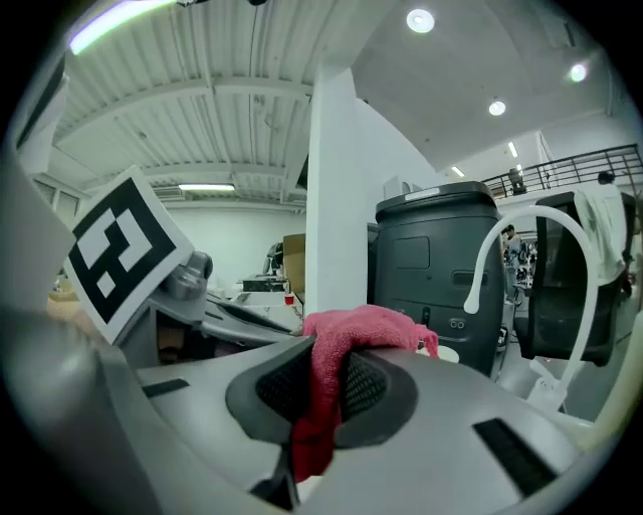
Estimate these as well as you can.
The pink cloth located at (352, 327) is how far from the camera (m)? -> 0.09
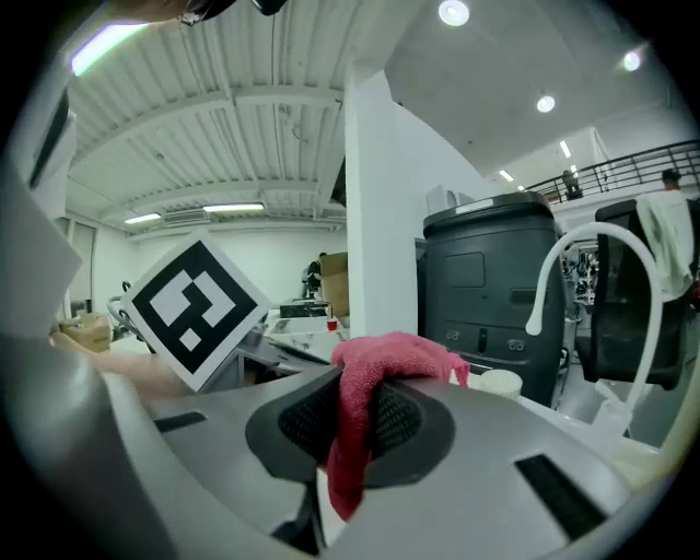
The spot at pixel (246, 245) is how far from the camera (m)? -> 3.55
